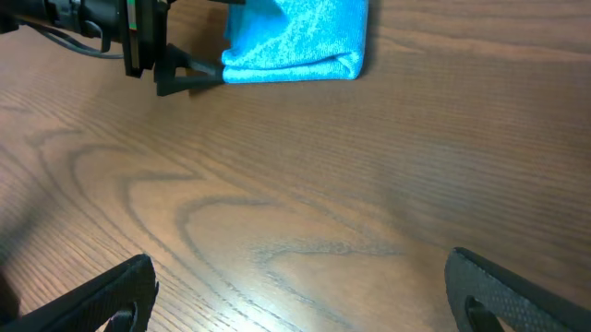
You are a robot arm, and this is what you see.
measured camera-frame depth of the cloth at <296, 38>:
29 centimetres
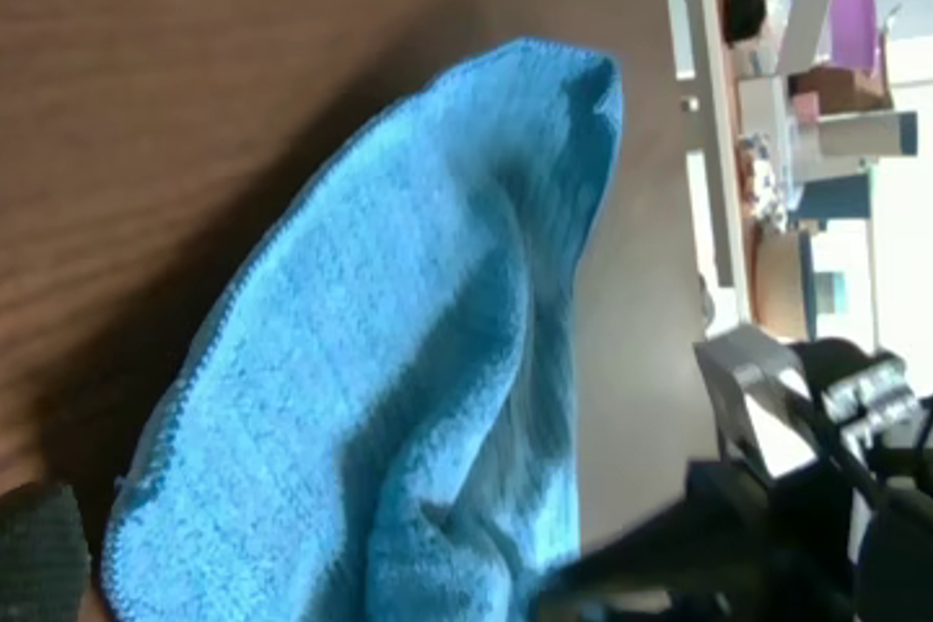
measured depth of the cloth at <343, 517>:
24 centimetres
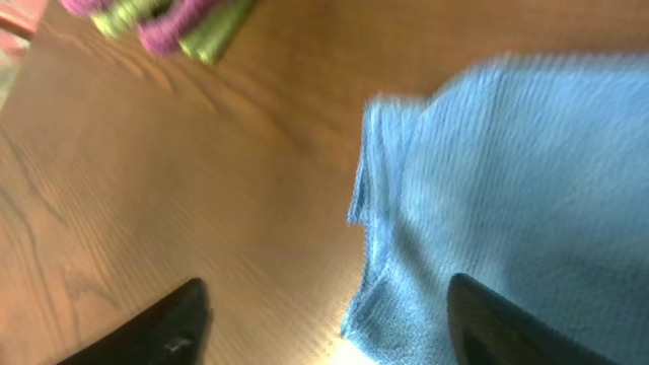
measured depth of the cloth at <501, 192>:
12 centimetres
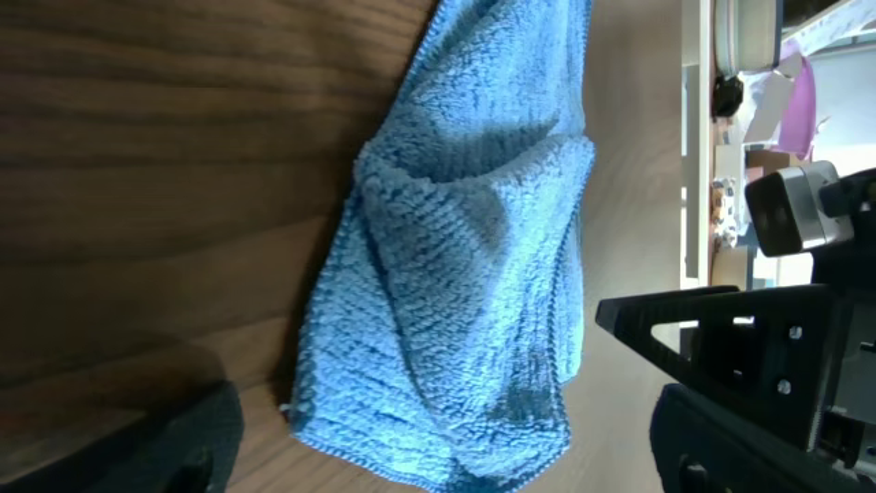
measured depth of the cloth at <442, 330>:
12 centimetres
